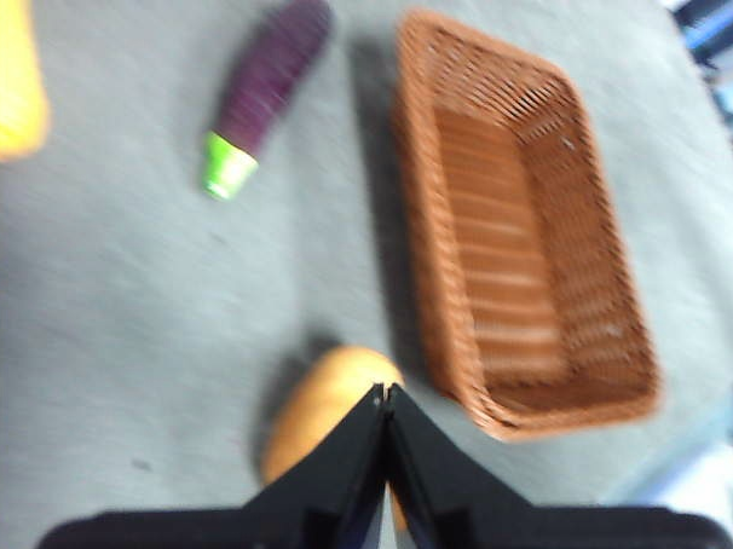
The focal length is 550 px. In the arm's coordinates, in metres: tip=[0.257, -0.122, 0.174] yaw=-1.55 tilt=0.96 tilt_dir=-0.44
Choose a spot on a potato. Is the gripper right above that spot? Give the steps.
Potato: at (322, 405)
Spot straight below the gripper: (194, 483)
Gap right in the image ~ 0.043 m
Gap up in the image ~ 0.033 m
Image right, in the arm's axes = (cos(yaw), sin(yaw)) = (cos(-1.55), sin(-1.55)) = (0.021, -1.000)
Image up, in the arm's axes = (-sin(yaw), cos(yaw)) = (1.000, 0.021)
Move = gap right * image right + gap up * image up = 0.043 * (0.021, -1.000) + 0.033 * (1.000, 0.021) = (0.034, -0.042) m
New position = tip + move = (0.257, -0.122) + (0.034, -0.042) = (0.291, -0.164) m
Length of the move = sqrt(0.034**2 + (-0.042)**2) = 0.054 m
Lined up (within 0.02 m)? 0.054 >= 0.02, so no
